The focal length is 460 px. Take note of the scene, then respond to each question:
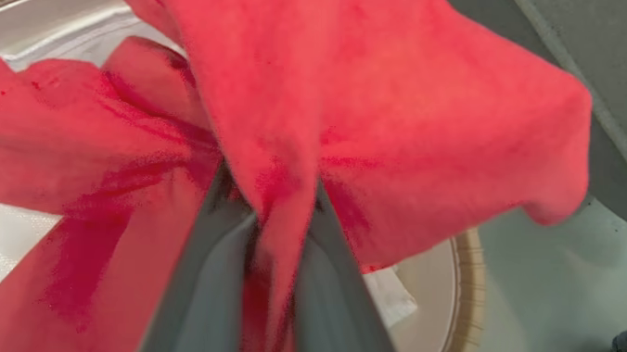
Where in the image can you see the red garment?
(365, 79)

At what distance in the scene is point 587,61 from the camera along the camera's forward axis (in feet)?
0.960

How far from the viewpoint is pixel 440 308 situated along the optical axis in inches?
8.65

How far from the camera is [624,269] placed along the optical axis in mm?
471

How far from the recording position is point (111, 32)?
0.195 metres

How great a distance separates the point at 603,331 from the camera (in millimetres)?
451

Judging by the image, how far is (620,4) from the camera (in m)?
0.258
